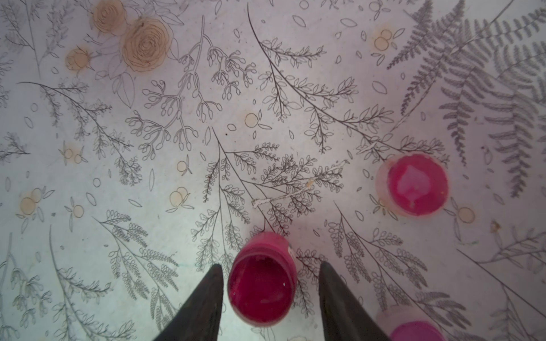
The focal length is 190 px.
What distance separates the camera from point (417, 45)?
11.8cm

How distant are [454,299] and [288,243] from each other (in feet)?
0.30

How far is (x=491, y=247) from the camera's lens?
0.340 ft

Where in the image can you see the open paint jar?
(261, 283)

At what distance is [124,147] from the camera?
5.24 inches

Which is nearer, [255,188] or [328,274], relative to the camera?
[328,274]

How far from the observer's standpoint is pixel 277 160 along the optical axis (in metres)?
0.12

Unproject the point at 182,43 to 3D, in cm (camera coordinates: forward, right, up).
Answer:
(13.5, -6.1, 8.2)

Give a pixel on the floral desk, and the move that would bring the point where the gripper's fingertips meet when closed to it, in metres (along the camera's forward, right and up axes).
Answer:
(177, 118), offset (0.036, -0.063, 0.082)

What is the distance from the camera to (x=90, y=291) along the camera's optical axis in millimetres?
127

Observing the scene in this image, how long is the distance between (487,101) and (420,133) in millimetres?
41

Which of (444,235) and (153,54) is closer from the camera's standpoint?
(444,235)

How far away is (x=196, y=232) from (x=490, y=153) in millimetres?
179

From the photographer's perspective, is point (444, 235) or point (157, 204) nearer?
point (444, 235)

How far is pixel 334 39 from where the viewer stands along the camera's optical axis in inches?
4.88

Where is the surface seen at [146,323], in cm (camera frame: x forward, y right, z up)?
(12.1, -7.8, -9.2)

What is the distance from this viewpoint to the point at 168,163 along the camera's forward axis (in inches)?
5.06

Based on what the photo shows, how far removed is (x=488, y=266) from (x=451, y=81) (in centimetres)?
9.9

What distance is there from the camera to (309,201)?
11.7cm

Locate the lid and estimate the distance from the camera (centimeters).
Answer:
[414, 184], 10.1 centimeters
